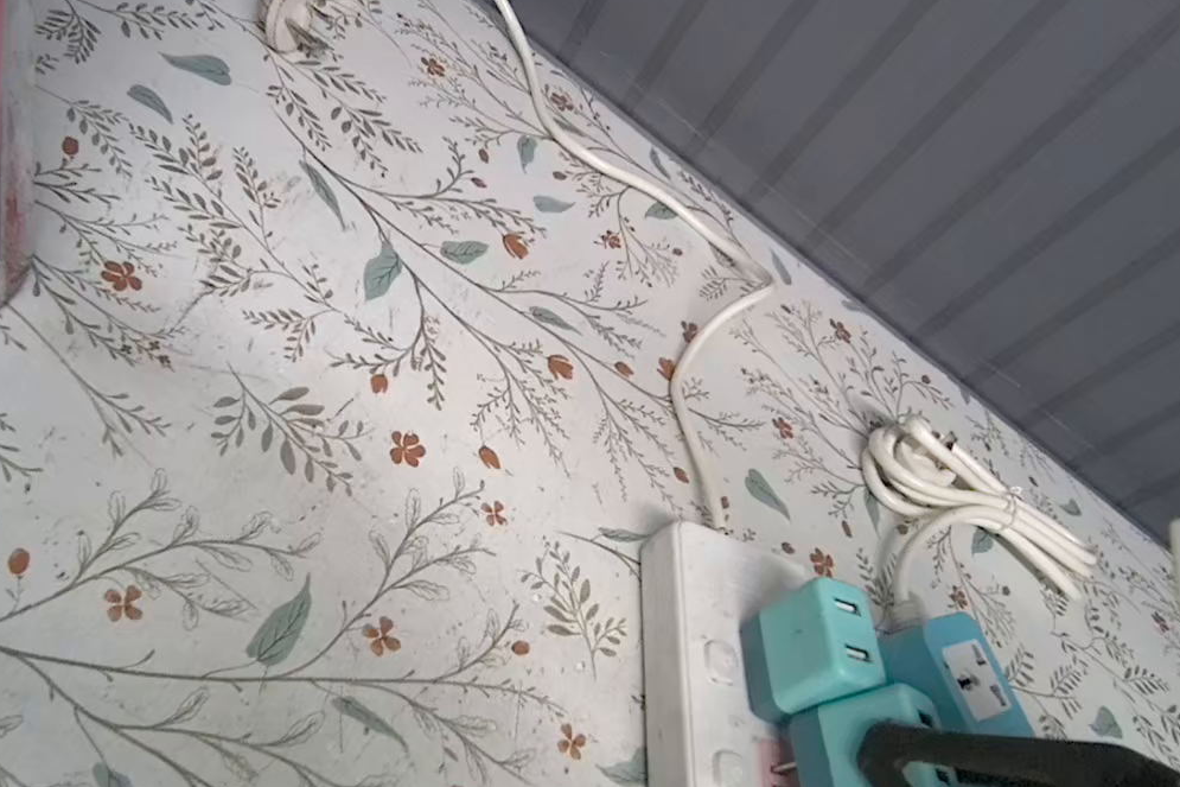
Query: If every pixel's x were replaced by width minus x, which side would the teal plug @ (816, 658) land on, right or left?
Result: Left
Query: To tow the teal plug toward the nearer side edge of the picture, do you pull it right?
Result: Yes
